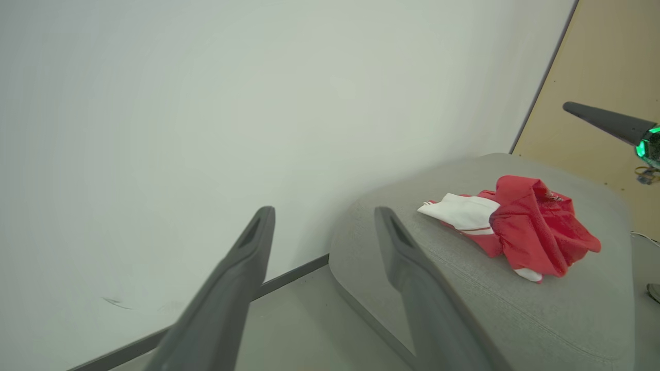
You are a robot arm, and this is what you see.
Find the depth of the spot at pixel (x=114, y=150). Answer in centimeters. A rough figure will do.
It's about 35 centimeters away.
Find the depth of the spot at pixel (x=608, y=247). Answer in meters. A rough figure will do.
Its depth is about 0.50 meters.
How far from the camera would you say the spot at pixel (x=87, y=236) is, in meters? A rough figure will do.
It's 0.37 meters away.
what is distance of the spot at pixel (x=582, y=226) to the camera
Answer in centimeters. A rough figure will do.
Looks like 37 centimeters.
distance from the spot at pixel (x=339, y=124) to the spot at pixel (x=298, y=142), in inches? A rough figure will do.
~5 inches
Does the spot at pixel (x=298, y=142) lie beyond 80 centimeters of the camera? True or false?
False
